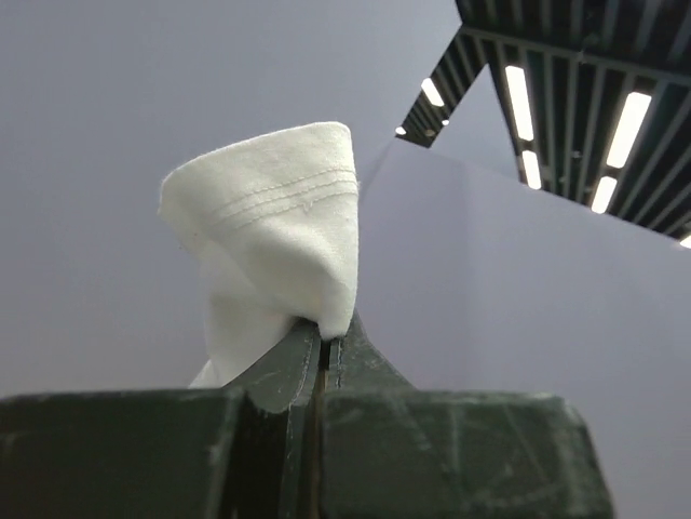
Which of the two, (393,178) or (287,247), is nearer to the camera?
(287,247)

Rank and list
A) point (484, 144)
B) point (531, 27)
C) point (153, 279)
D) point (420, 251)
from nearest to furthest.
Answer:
point (153, 279) → point (420, 251) → point (484, 144) → point (531, 27)

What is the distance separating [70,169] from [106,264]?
0.450ft

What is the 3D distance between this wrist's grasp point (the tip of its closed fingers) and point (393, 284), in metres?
0.732

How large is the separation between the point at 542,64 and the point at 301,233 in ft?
11.739

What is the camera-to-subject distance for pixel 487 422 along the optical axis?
0.106 feet

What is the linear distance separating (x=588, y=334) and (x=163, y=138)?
714 mm

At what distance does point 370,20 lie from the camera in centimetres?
74.5

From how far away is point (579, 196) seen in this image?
13.911 ft

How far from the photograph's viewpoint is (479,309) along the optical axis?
787 mm

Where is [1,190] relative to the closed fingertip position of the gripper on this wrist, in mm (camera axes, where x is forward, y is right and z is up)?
(280, -351, 93)

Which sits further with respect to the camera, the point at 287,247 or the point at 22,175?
the point at 22,175

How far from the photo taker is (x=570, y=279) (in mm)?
746

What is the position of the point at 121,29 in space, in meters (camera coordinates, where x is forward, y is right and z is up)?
(0.444, -0.242, 0.251)

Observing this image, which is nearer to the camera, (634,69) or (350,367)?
(350,367)

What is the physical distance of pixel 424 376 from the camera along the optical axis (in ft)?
2.545

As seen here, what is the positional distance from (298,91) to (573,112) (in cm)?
334.2

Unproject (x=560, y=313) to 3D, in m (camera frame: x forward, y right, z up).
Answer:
(0.730, 0.369, -0.082)

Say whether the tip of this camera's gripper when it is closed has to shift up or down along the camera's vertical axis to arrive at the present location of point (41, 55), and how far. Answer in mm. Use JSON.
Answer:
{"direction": "up", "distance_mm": 218}

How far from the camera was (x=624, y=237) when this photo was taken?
739mm

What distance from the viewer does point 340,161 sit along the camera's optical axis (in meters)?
0.121

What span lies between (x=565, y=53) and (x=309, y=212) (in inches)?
130.81

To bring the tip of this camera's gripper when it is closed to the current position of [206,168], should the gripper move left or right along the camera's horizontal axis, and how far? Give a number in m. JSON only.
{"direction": "left", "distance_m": 0.032}

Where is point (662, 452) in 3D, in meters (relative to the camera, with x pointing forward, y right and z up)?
(0.604, 0.454, -0.269)

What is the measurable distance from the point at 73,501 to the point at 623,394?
78.5 centimetres

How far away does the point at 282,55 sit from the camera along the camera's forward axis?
24.59 inches

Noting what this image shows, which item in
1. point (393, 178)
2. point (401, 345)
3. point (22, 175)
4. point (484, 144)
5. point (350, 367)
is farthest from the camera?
point (484, 144)
